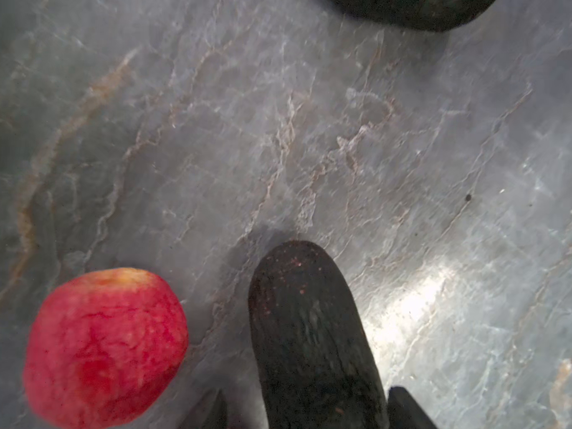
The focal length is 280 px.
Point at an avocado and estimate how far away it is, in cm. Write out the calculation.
Location: (319, 374)
Endpoints: (260, 381), (373, 358)
Size in the image = sqrt((373 - 260)**2 + (381 - 358)**2) = 115 px
Physical size ~ 4.3 cm
Depth = focal length * physical size / size in the image = 280 * 4.3 / 115 = 10.5 cm
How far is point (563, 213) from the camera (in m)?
0.156
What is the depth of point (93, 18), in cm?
14.2
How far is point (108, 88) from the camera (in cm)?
14.1
